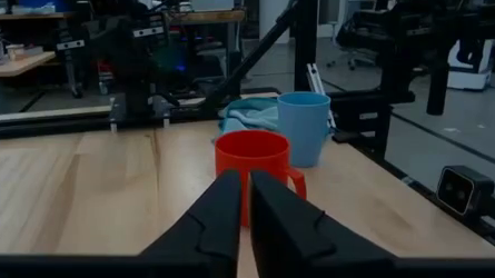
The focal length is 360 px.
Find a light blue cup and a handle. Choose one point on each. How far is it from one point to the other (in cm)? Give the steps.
Light blue cup: at (305, 106), depth ≈ 50.8 cm
Handle: at (297, 177), depth ≈ 36.1 cm
Offset across the image ≈ 9.1 cm
Depth offset = 50.8 - 36.1 = 14.7 cm
Total distance = sqrt(offset across the image^2 + depth offset^2) = sqrt(9.1^2 + 14.7^2) = 17.3 cm
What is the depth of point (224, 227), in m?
0.069
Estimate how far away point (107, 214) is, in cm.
45.0
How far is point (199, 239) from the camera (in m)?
0.064
